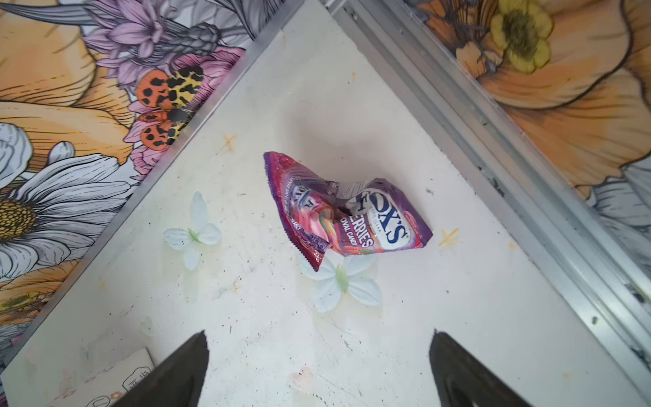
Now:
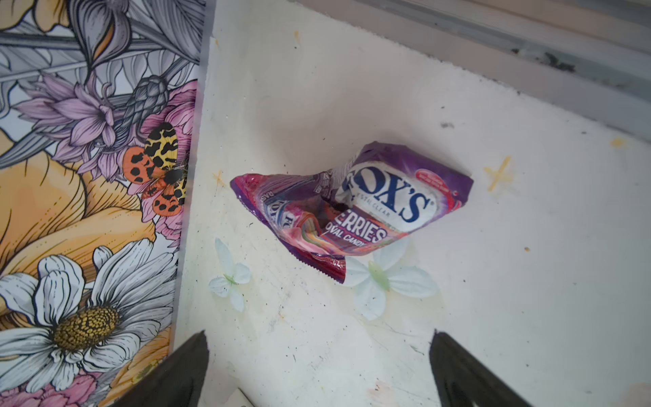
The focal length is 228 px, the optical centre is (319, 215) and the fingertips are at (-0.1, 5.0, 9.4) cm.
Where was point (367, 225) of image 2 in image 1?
[365, 232]
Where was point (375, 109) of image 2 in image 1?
[388, 157]
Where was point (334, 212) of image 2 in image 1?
[342, 213]
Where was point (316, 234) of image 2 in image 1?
[332, 221]
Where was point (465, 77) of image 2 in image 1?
[450, 168]
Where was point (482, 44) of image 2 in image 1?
[464, 154]
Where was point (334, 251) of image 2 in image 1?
[333, 241]
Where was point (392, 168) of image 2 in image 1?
[393, 202]
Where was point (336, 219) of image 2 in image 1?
[350, 217]
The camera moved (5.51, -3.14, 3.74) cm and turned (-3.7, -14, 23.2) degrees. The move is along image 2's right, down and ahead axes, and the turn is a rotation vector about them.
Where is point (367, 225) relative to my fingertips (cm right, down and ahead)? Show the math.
Match in image 1: (365, 232)
Lens distortion: small
With the camera's turn undone = (365, 232) rotated by (3.7, 14, -23.2) degrees = (426, 185)
Parallax in x = 426 - 367 = 59 px
Pixels from centre = 426 - 319 = 107 px
Depth = (focal length · move right - pixels from centre · move ahead) / parallax = (228 · 5.51 - 107 · 3.74) / 59 = (1256.28 - 400.18) / 59 = 856.1 / 59 = 14.5 cm
Right of the camera = (x - centre x) · depth / focal length = (367 - 319) · 14.5 / 228 = 3.1 cm
Down from the camera = (y - centre y) · depth / focal length = (225 - 215) · 14.5 / 228 = 0.6 cm
From the fingertips = (right, down, depth) - fingertips = (3.1, 0.6, 14.5) - (-0.1, 5.0, 9.4) = (3.2, -4.4, 5.1) cm
Is that point where the fingertips would close? no
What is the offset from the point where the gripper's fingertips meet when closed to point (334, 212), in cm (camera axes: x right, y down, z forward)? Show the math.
Match in image 1: (342, 213)
Lens distortion: small
With the camera's turn undone = (342, 213) rotated by (3.7, 14, -23.2) degrees = (394, 177)
Parallax in x = 394 - 334 = 60 px
Pixels from centre = 394 - 319 = 75 px
Depth = (focal length · move right - pixels from centre · move ahead) / parallax = (228 · 5.51 - 75 · 3.74) / 60 = (1256.28 - 280.5) / 60 = 975.78 / 60 = 16.3 cm
Right of the camera = (x - centre x) · depth / focal length = (334 - 319) · 16.3 / 228 = 1.1 cm
Down from the camera = (y - centre y) · depth / focal length = (212 - 215) · 16.3 / 228 = -0.2 cm
From the fingertips = (right, down, depth) - fingertips = (1.1, -0.2, 16.3) - (-0.1, 5.0, 9.4) = (1.2, -5.2, 6.9) cm
Is that point where the fingertips would close? no
